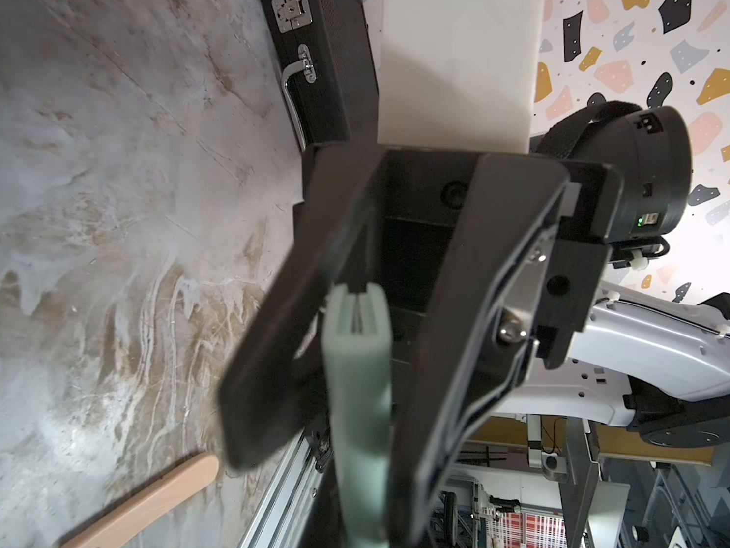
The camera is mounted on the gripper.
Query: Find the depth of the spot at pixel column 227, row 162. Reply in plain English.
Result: It's 30.0 cm away.
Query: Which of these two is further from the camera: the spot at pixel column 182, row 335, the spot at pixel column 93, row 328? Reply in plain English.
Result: The spot at pixel column 182, row 335 lies farther out.
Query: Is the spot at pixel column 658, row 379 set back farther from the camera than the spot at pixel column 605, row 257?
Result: yep
